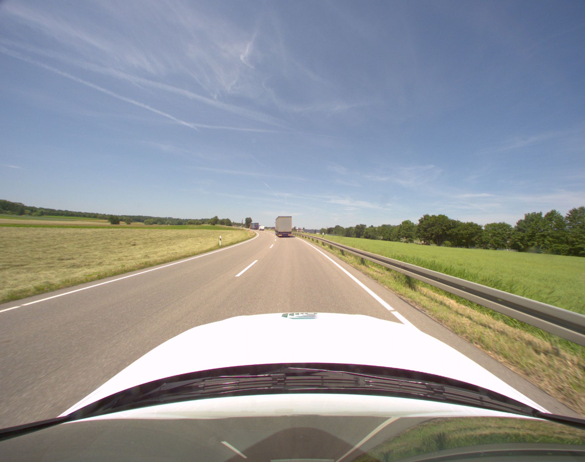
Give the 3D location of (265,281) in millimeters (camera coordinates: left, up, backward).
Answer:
(947, -1534, -6553)

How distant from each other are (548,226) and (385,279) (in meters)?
105

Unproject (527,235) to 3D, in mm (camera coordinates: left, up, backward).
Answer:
(-82770, -2117, -78440)

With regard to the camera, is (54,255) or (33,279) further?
(54,255)

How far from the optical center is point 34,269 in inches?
543

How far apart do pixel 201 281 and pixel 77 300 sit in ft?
8.87

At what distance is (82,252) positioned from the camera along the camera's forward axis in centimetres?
2106

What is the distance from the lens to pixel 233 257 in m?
12.8

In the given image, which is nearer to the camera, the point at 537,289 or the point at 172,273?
the point at 172,273

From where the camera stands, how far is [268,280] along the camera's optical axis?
672cm

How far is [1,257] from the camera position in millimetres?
16495

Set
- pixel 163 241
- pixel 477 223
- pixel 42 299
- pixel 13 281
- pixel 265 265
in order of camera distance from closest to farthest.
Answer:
pixel 42 299, pixel 265 265, pixel 13 281, pixel 163 241, pixel 477 223

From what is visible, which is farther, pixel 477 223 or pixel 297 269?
pixel 477 223

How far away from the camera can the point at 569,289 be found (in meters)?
10.7

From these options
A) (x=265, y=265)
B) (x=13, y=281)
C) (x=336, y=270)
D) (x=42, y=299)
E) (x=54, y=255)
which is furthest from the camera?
(x=54, y=255)

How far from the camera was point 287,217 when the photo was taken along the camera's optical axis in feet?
133

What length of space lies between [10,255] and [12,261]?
347 centimetres

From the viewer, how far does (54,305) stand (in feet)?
15.3

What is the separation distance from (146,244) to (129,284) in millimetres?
28570

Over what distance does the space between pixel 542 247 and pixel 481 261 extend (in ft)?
282

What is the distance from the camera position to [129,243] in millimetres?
30565

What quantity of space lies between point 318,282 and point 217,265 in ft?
17.3

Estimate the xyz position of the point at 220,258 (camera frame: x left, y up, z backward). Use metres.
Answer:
(4.23, -1.59, -12.11)
